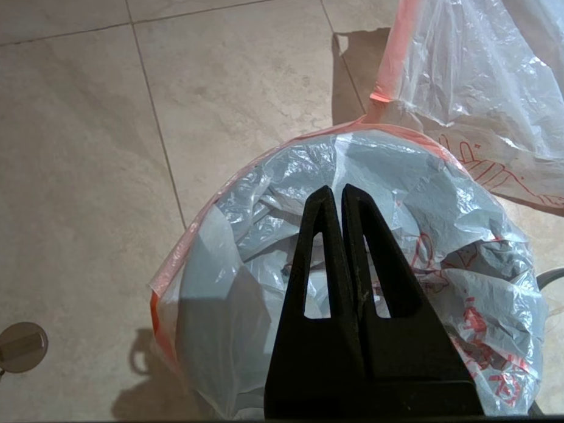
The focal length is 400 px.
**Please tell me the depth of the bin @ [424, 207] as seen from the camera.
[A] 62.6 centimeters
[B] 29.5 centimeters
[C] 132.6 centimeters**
[B]

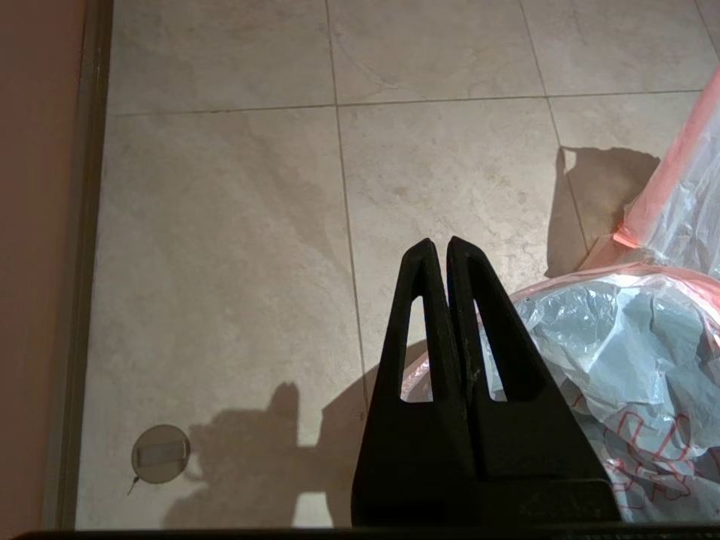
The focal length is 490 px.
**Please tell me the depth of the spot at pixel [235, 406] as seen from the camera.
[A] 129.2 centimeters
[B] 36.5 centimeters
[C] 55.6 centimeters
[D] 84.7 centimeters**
[C]

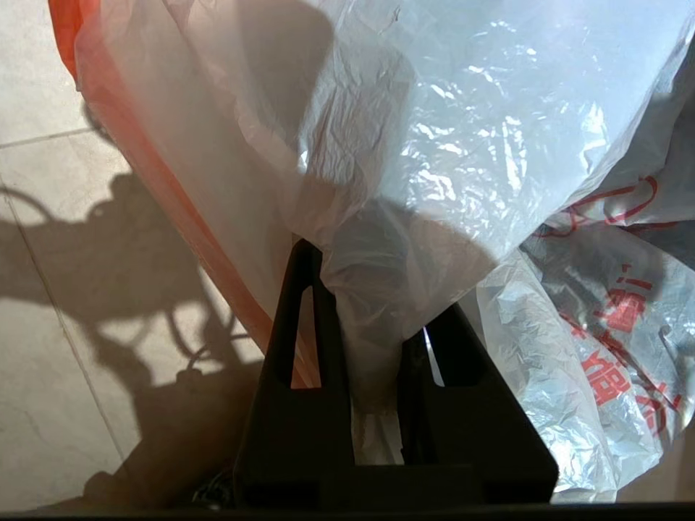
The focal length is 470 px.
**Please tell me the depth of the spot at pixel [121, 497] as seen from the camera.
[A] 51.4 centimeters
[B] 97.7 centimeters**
[A]

